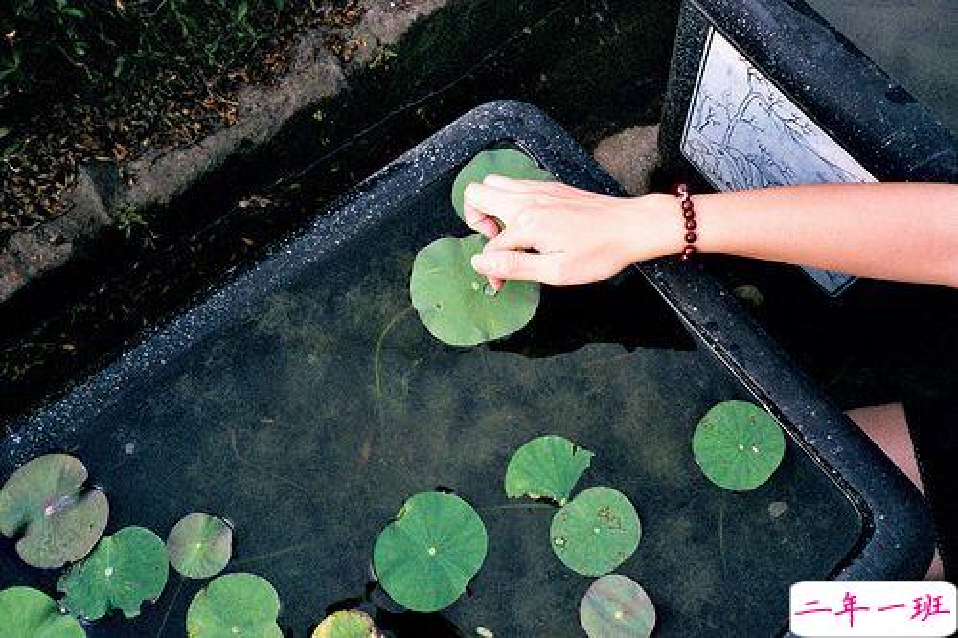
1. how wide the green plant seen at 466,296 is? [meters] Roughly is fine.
0.1 m
